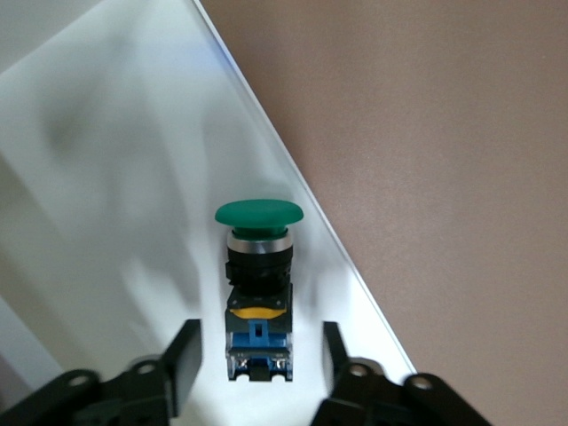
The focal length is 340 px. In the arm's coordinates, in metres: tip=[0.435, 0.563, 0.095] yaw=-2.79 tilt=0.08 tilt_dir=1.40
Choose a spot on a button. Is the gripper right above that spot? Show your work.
Button: pixel (258, 284)
Spot straight below the gripper: (263, 339)
Offset right in the picture ≈ -0.002 m
Offset up in the picture ≈ 0.026 m
Picture right, in the arm's axes = (cos(yaw), sin(yaw)) = (cos(-2.79), sin(-2.79)) = (-0.939, -0.344)
Picture up, in the arm's axes = (-sin(yaw), cos(yaw)) = (0.344, -0.939)
Move = offset right × picture right + offset up × picture up = -0.002 × (-0.939, -0.344) + 0.026 × (0.344, -0.939) = (0.011, -0.024) m
Goal = tip + move = (0.435, 0.563) + (0.011, -0.024) = (0.446, 0.539) m
Length of the move = √(0.011² + (-0.024)²) = 0.026 m
Lined up (within 0.02 m)? 0.026 ≥ 0.02, so no
